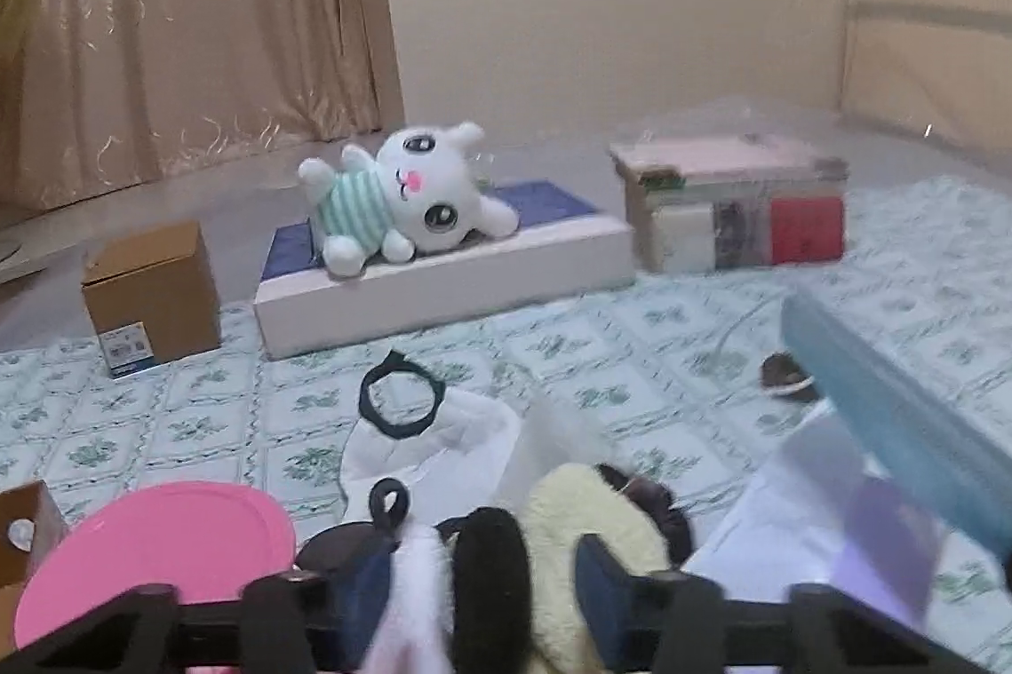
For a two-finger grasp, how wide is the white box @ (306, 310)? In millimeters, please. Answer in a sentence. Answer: The real-world width of the white box @ (306, 310) is close to 63 millimeters.
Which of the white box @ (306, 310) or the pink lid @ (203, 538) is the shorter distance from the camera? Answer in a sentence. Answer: The nearer to the camera, of the white box @ (306, 310) and the pink lid @ (203, 538), is the pink lid.
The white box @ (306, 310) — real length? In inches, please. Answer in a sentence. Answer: Measured end to end, the white box @ (306, 310) is approximately 14.1 inches.
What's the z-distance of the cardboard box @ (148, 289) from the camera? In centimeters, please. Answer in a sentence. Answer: The distance from the camera to the cardboard box @ (148, 289) is 58.2 centimeters.
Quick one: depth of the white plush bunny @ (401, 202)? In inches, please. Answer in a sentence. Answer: In this image, the depth of the white plush bunny @ (401, 202) is roughly 22.6 inches.
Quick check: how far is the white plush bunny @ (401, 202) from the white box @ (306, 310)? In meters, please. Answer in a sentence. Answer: The estimated distance from the white box @ (306, 310) to the white plush bunny @ (401, 202) is 0.128 meters.
